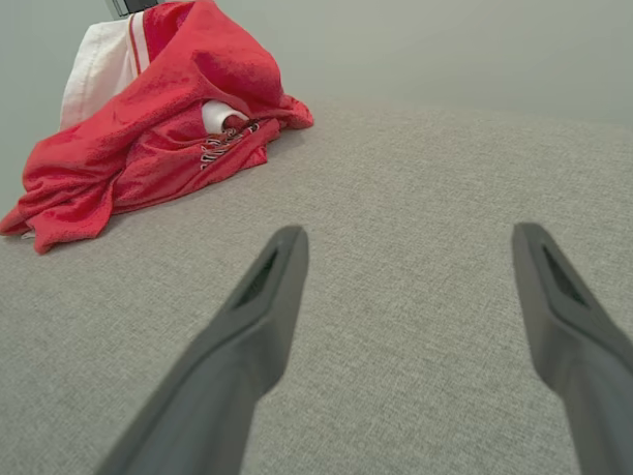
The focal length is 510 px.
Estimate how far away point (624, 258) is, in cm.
25.8
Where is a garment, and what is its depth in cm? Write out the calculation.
Location: (163, 131)
Edge pixels: (25, 163), (270, 56)
Size in pixels = sqrt((270 - 25)^2 + (163 - 56)^2) = 267 px
Physical size ≈ 20.7 cm
Distance = focal length * physical size / size in pixels = 510 * 20.7 / 267 = 39.5 cm
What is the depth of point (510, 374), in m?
0.213
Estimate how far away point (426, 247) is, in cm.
29.0
